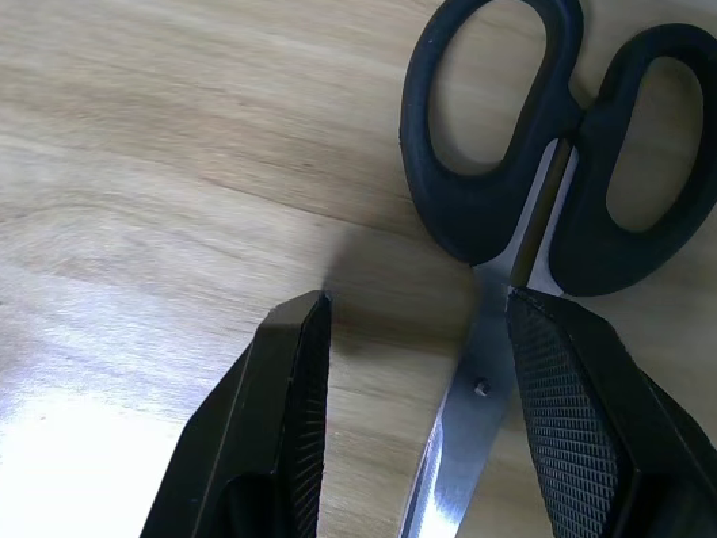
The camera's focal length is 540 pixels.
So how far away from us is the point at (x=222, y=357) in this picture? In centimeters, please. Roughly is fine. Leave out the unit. 11
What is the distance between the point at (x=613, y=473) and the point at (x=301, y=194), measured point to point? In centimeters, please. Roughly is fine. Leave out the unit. 7
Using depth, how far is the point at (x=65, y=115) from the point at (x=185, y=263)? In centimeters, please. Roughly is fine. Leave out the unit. 3
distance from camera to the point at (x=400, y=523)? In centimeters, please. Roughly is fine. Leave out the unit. 11
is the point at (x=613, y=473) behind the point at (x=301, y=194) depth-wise no
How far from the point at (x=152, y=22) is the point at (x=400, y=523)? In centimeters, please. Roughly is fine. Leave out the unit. 11
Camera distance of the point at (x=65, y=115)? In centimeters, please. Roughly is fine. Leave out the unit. 10
